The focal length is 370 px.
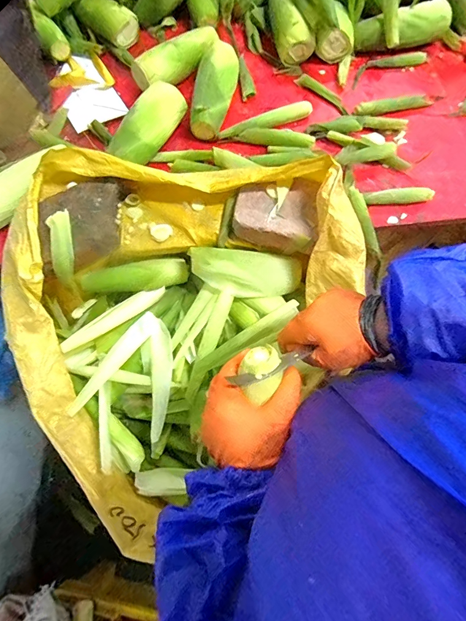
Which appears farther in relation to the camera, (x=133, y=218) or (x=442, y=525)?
(x=133, y=218)

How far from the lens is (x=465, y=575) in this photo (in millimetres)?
157

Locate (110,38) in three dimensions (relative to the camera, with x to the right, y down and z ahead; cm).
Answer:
(-24.4, -54.7, 69.1)

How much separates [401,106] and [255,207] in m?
0.368

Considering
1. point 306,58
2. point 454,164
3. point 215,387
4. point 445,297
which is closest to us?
point 445,297

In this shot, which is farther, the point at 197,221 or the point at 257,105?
the point at 257,105

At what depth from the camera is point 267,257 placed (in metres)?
0.596

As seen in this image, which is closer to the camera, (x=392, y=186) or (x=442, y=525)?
(x=442, y=525)

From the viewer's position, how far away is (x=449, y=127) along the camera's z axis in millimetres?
649

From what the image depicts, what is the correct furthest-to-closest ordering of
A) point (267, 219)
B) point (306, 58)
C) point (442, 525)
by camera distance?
1. point (306, 58)
2. point (267, 219)
3. point (442, 525)

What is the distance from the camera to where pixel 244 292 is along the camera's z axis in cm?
58.3

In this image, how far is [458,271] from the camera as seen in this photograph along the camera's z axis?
13.43 inches

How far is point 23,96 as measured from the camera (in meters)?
0.592

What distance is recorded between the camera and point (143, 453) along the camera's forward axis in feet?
1.944

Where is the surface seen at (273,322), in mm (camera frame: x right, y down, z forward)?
(63, 13, 571)

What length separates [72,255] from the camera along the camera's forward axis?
541mm

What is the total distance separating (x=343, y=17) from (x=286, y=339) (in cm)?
65.5

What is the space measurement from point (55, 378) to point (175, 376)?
16.9 cm

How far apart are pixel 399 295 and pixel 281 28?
2.111ft

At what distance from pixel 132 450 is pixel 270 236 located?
1.289 feet

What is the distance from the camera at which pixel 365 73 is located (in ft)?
2.289

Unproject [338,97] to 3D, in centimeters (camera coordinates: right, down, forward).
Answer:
(20.3, -41.5, 67.9)

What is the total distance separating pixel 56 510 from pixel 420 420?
50.79 inches
